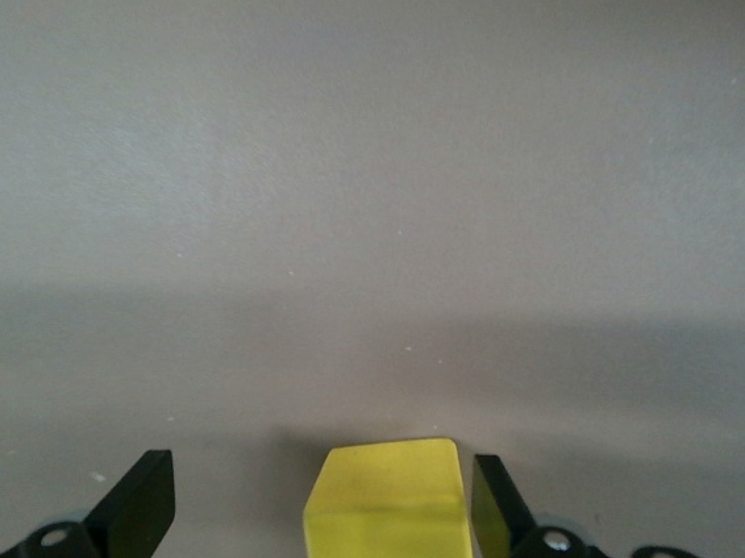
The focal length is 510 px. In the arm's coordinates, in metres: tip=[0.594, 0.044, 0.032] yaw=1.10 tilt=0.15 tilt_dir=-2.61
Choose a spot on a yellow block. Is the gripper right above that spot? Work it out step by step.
Yellow block: at (392, 509)
Spot straight below the gripper: (344, 430)
Gap right in the picture ≈ 0.022 m
Gap up in the picture ≈ -0.006 m
Picture right, in the arm's axes = (cos(yaw), sin(yaw)) = (cos(1.10), sin(1.10)) = (0.454, 0.891)
Picture up, in the arm's axes = (-sin(yaw), cos(yaw)) = (-0.891, 0.454)
Move = gap right * picture right + gap up * picture up = 0.022 * (0.454, 0.891) + (-0.006) * (-0.891, 0.454) = (0.015, 0.017) m
Goal = tip + move = (0.594, 0.044) + (0.015, 0.017) = (0.609, 0.061) m
Length of the move = sqrt(0.015^2 + 0.017^2) = 0.023 m
Lined up (within 0.02 m)? 0.023 >= 0.02, so no
